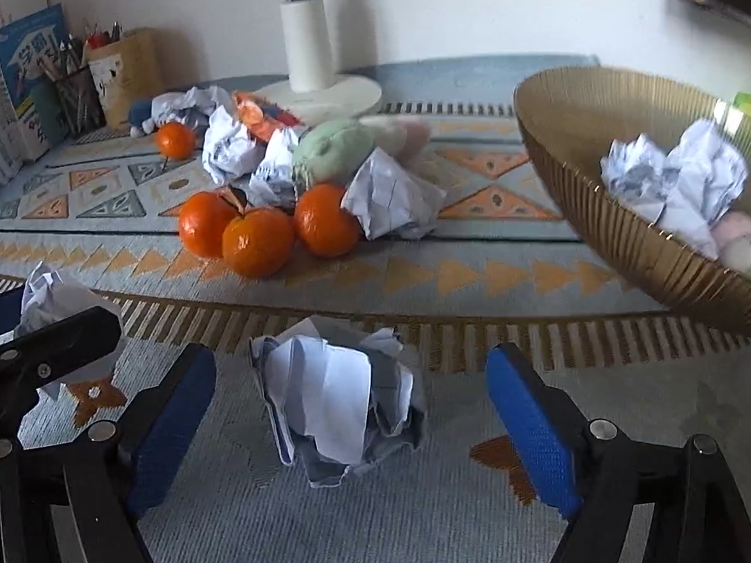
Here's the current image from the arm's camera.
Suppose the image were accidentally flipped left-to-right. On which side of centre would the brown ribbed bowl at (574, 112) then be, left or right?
left
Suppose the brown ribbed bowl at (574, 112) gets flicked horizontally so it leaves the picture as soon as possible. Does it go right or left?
right
